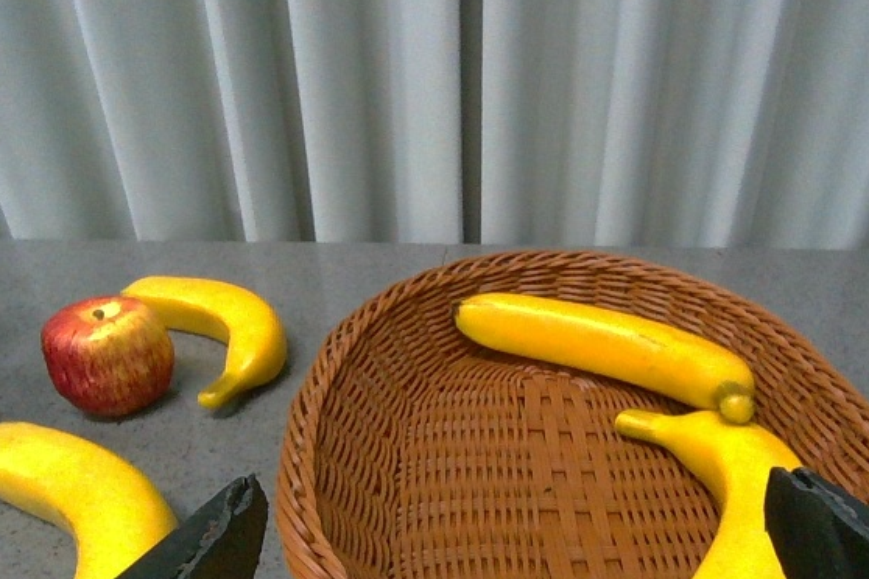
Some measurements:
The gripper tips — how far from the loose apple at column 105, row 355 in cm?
I'd put it at 33.2 cm.

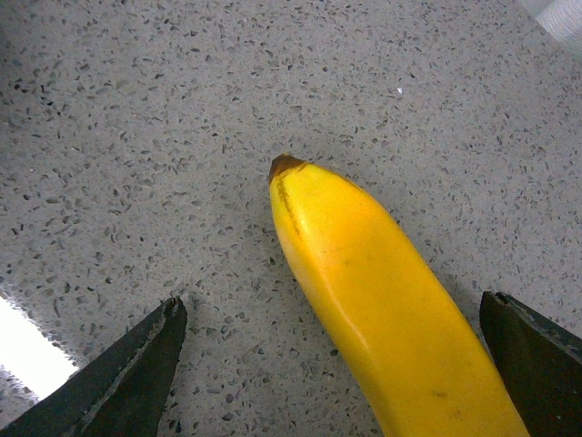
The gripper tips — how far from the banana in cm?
I'd put it at 1.7 cm.

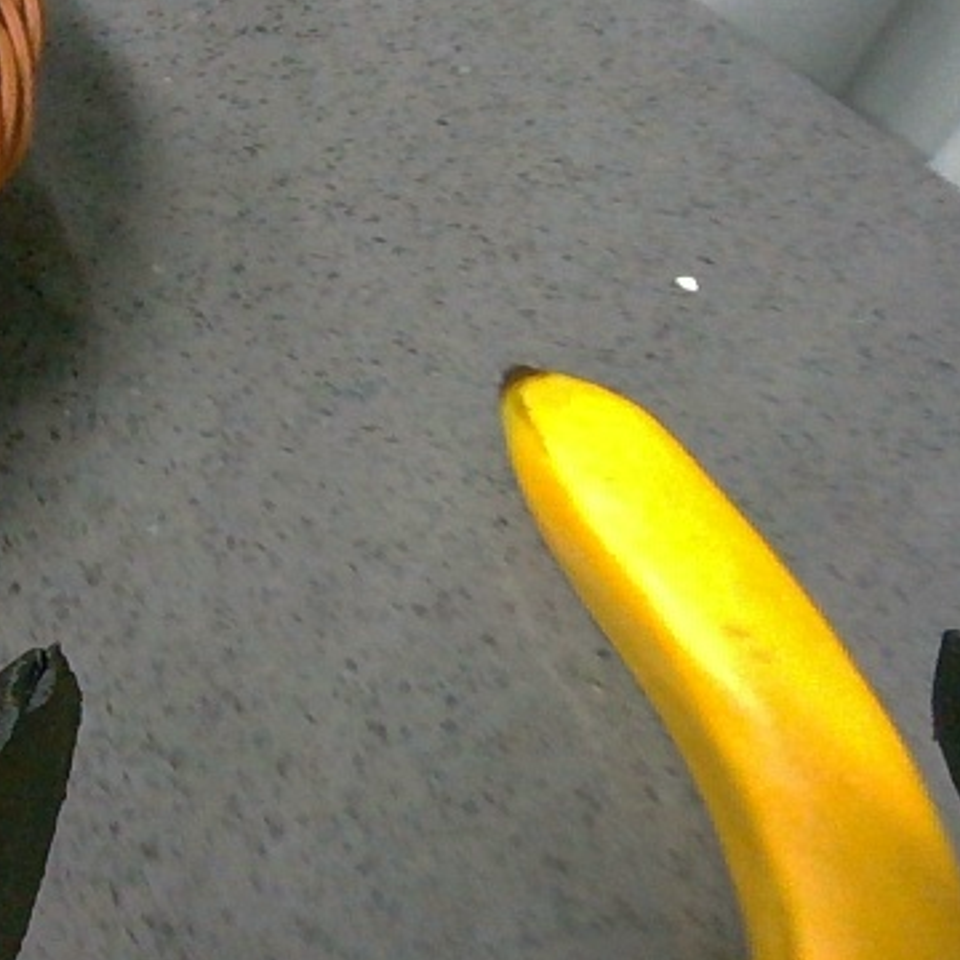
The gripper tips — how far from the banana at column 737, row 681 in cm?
I'd put it at 11.7 cm.

